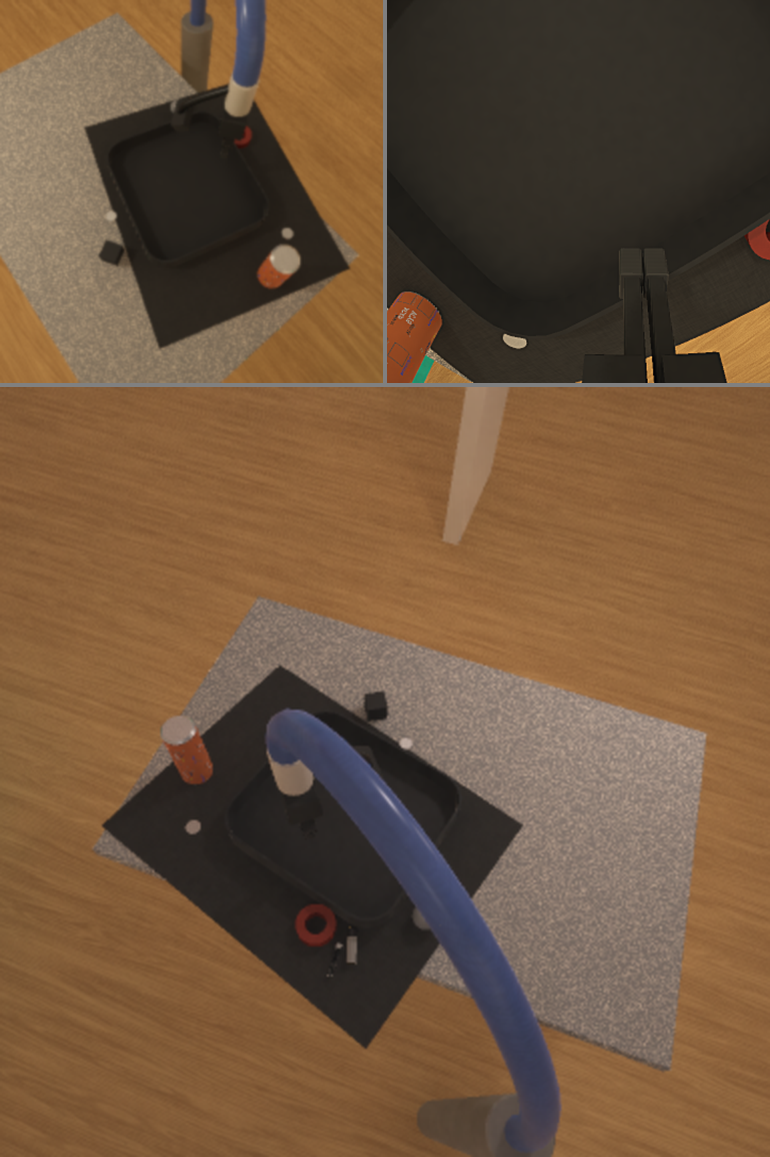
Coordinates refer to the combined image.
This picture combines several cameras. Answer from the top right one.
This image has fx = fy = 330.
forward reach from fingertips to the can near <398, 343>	2.4 centimeters
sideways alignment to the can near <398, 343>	19.6 centimeters to the left
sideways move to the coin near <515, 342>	11.4 centimeters to the left
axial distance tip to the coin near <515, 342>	8.4 centimeters
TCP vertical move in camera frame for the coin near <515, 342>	down
